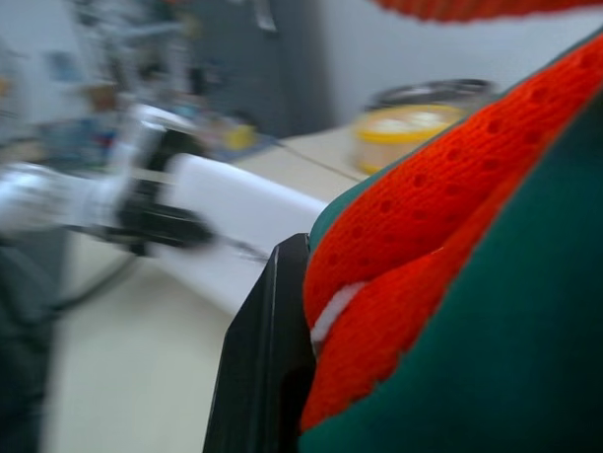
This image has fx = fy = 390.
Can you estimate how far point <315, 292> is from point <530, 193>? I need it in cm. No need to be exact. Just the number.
3
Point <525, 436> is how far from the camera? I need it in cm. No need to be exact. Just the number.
5
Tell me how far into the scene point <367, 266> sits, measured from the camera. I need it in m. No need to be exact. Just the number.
0.06
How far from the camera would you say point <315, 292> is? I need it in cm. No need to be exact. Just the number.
6
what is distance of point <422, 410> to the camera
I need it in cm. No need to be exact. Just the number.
5
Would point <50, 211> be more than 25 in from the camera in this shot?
No
